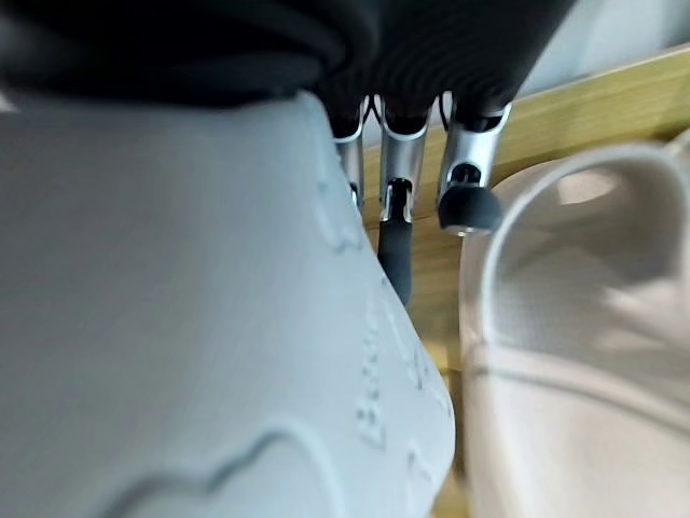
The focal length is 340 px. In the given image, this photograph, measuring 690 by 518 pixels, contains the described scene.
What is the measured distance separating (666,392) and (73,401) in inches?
9.01

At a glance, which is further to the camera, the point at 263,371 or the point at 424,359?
the point at 424,359

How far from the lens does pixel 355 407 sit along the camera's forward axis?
2.42 inches

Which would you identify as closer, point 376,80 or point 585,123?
point 376,80

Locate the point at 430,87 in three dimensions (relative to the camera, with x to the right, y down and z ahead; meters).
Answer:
(0.021, -0.039, 0.071)

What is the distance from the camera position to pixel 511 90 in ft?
0.263

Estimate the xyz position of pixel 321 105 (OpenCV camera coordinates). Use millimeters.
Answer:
(-2, -35, 70)

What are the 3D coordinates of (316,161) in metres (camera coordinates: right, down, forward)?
(-0.002, -0.021, 0.063)

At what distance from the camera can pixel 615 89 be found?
0.624 ft

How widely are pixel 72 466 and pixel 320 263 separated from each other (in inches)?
1.66

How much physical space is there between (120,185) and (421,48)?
52 mm

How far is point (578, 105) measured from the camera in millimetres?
200

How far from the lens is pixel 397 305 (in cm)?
8.6

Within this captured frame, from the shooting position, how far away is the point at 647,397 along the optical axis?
0.531 feet

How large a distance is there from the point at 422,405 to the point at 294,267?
0.055 meters

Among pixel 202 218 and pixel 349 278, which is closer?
pixel 202 218

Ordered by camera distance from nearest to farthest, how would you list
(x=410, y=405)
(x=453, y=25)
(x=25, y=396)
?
(x=25, y=396) < (x=453, y=25) < (x=410, y=405)

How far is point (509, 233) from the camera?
192 millimetres

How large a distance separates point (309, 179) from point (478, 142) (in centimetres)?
7.2

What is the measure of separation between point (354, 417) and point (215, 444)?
0.030 meters

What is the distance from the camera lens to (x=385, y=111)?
0.108 m

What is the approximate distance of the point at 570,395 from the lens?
0.164 metres

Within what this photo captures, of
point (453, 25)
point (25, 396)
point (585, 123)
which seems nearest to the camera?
point (25, 396)
